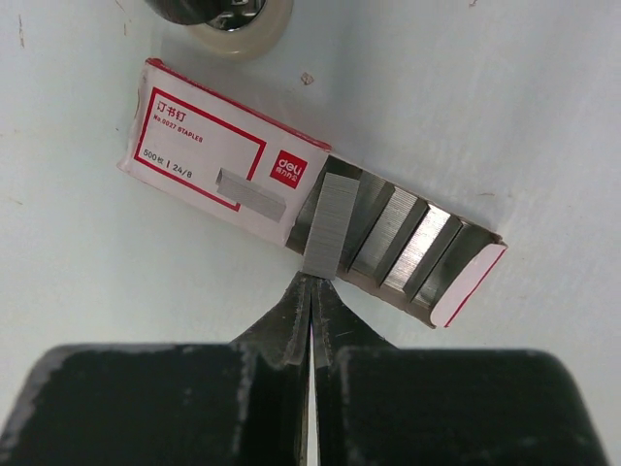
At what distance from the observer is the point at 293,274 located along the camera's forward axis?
151 mm

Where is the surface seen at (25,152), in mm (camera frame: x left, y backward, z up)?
(117, -152, 34)

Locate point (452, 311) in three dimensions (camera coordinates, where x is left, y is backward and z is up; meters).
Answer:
(-0.049, -0.135, -0.027)

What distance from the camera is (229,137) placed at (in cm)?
12.5

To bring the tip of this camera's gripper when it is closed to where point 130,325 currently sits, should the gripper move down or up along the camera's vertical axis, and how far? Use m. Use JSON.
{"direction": "down", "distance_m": 0.024}

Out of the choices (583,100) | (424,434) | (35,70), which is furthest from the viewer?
(35,70)

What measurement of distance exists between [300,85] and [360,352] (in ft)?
0.370

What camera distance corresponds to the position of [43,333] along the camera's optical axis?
0.182m

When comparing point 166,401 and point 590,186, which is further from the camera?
point 590,186

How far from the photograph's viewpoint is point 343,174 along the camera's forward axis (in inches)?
5.05

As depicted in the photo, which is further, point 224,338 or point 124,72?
point 224,338

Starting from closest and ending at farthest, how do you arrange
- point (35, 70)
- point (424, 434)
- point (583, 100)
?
point (424, 434)
point (583, 100)
point (35, 70)

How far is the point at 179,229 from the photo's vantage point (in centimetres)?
15.2

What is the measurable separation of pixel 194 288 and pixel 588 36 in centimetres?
16.3

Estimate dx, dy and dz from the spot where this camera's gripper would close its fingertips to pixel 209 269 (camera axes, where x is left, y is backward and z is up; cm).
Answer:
(4.2, -0.7, 0.3)

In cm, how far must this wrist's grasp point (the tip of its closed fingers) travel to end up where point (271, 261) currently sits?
1.7

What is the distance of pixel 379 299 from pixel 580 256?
0.073 meters

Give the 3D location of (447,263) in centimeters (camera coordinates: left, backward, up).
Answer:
(-4.7, -13.3, -1.0)

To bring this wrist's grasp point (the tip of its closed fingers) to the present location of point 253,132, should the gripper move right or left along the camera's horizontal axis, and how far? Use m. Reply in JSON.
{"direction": "left", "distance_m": 0.019}

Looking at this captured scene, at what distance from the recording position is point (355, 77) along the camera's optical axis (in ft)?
0.409

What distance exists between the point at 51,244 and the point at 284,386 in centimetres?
16.4

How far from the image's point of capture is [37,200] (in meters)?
0.158

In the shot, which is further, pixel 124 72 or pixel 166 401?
pixel 124 72

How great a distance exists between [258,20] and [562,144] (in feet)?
0.343

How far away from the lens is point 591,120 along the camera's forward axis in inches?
4.68

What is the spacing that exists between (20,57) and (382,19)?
13.3 cm

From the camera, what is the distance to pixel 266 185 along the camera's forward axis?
128 mm
